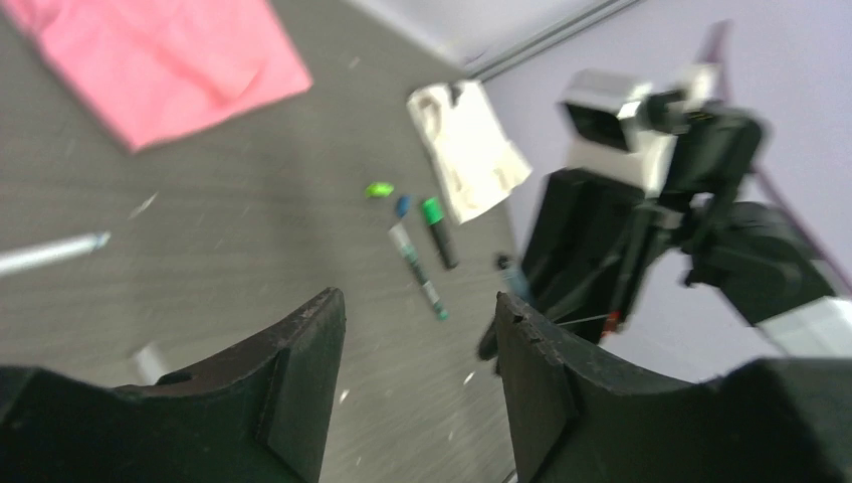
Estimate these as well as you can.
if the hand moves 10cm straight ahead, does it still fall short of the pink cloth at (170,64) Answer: Yes.
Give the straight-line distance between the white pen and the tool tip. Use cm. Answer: 25.3cm.
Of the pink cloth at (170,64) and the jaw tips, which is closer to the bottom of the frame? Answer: The jaw tips.
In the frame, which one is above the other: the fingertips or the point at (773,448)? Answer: The fingertips.
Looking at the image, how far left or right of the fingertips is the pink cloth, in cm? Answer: 20.6cm left.
